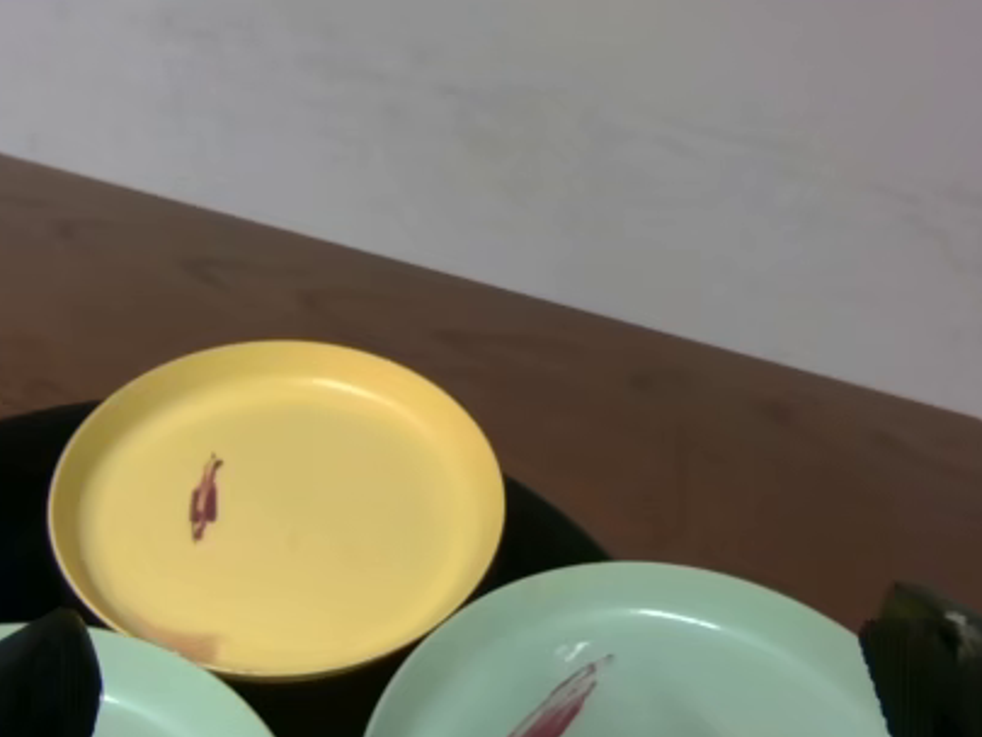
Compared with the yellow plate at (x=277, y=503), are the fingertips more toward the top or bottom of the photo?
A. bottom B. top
A
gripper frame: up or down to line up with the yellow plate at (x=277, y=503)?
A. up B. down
B
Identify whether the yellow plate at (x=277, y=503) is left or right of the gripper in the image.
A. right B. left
B
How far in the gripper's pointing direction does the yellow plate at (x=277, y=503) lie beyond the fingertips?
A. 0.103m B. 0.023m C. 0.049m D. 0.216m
D
